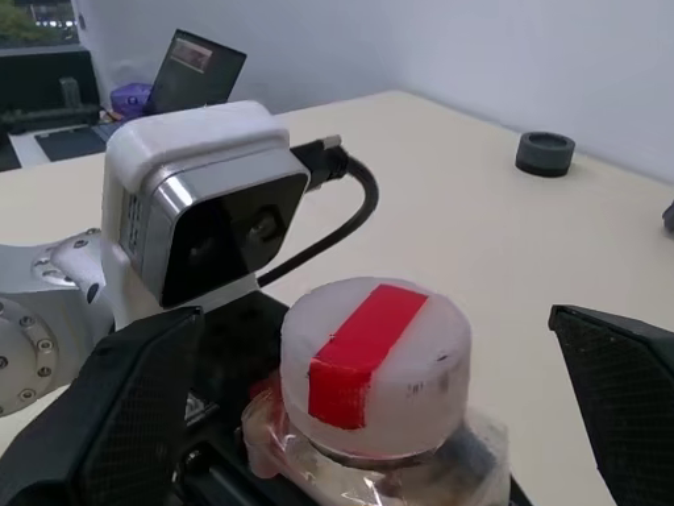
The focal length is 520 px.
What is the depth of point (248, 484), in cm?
13.1
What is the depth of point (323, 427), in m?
0.099
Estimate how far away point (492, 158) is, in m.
0.655
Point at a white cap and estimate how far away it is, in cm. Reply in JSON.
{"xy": [377, 351], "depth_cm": 9.5}
